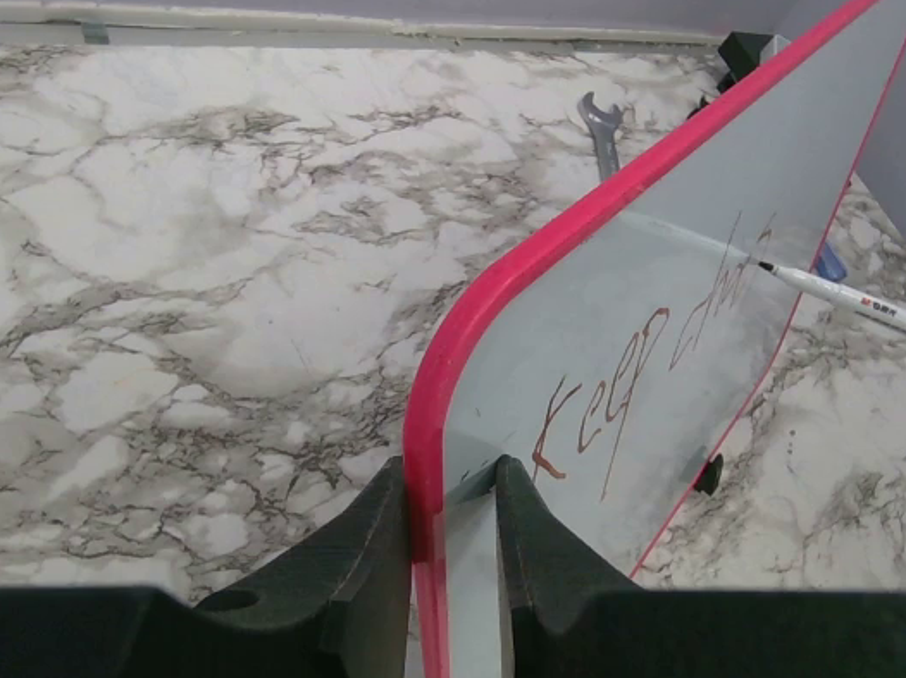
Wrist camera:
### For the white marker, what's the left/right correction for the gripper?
17.4 cm to the right.

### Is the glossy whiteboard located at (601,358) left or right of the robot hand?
Right.

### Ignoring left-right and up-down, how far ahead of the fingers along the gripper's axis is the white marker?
13.1 cm.

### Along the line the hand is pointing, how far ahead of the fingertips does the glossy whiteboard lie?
3.7 cm.

